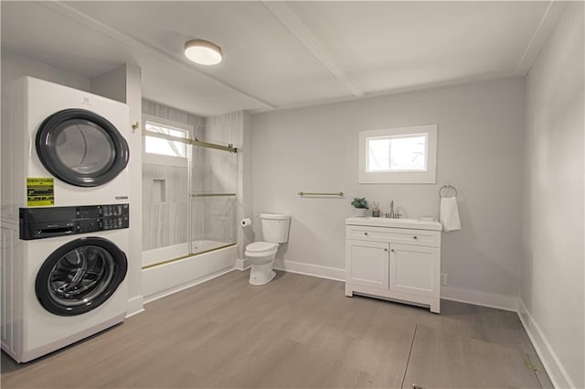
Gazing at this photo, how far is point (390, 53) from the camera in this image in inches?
91.6

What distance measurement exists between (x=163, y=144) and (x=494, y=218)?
383cm

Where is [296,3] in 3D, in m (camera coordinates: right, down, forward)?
(0.03, -1.20, 1.70)

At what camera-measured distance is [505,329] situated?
2346mm

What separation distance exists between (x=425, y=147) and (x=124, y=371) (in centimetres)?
340

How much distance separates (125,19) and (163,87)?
4.06ft

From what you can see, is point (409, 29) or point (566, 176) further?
point (409, 29)

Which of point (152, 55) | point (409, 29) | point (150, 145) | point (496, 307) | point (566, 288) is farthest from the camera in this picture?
point (150, 145)

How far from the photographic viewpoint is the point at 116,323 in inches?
92.0

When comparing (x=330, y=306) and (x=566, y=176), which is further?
(x=330, y=306)

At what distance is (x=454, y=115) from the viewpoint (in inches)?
116

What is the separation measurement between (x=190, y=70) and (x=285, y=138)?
1.67 metres

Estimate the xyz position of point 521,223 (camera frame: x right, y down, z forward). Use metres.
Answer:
(2.26, 0.29, 2.68)

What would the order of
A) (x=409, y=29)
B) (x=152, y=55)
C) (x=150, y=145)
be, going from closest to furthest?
(x=409, y=29), (x=152, y=55), (x=150, y=145)

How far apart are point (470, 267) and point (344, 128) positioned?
84.7 inches

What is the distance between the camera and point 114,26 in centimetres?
194

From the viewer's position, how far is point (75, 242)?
2.01 m

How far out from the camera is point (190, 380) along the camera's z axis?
1.69m

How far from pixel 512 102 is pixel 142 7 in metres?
3.32

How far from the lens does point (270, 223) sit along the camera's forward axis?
12.6 ft

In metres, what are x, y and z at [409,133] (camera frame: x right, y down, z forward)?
(1.37, -0.71, 3.16)

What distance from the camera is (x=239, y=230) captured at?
13.3ft
